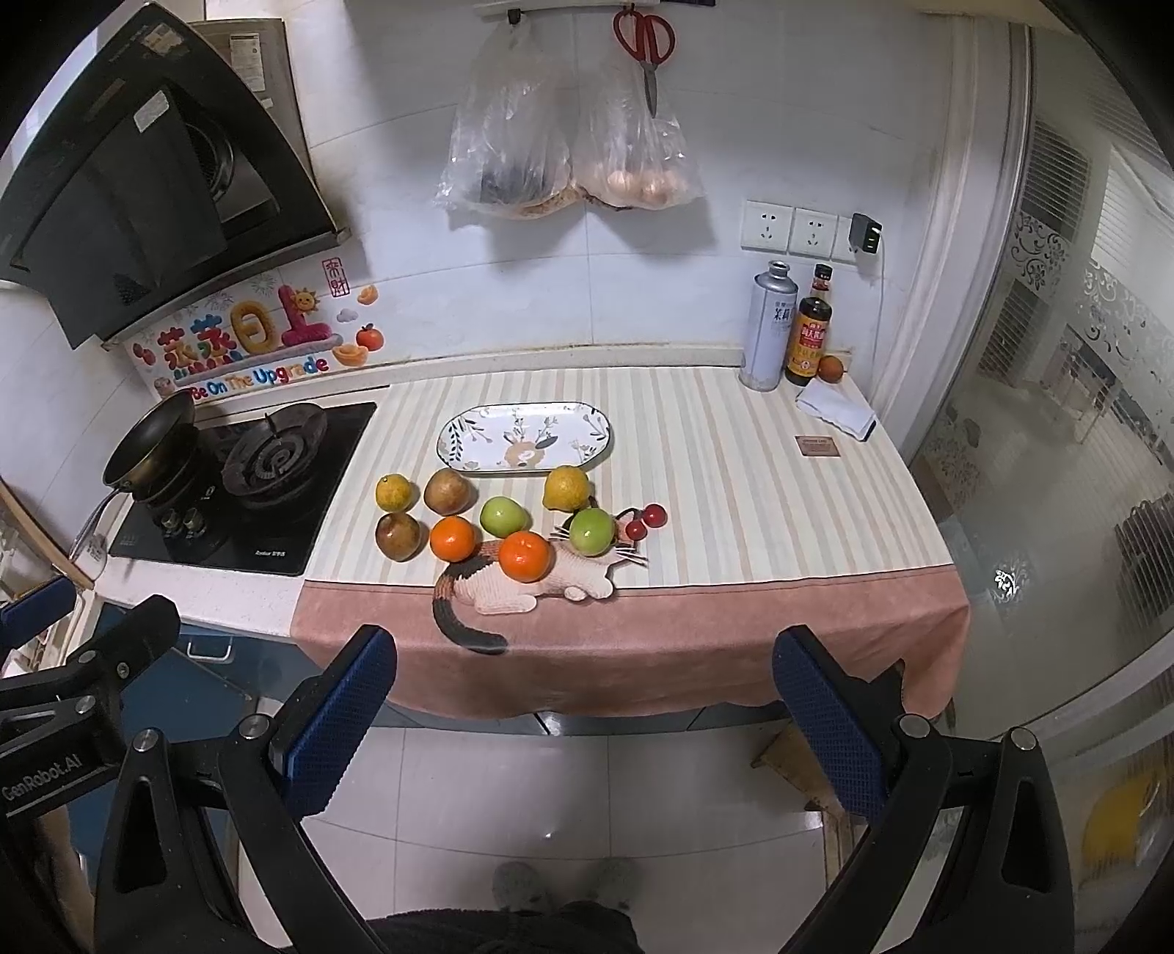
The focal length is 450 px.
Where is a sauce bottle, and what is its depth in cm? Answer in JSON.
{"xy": [805, 352], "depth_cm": 74.5}
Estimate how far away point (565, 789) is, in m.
1.02
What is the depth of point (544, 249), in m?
0.68
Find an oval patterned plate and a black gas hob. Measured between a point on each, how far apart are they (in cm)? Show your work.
Oval patterned plate: pixel (491, 439), depth ≈ 73.2 cm
Black gas hob: pixel (218, 528), depth ≈ 64.4 cm
Difference across the image ≈ 55.3 cm
Depth difference = 73.2 - 64.4 = 8.8 cm
Total distance = √(difference across the image² + depth difference²) = √(55.3² + 8.8²) = 56.0 cm
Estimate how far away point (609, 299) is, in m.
0.76
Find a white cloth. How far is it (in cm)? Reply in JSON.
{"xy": [821, 398], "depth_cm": 74.9}
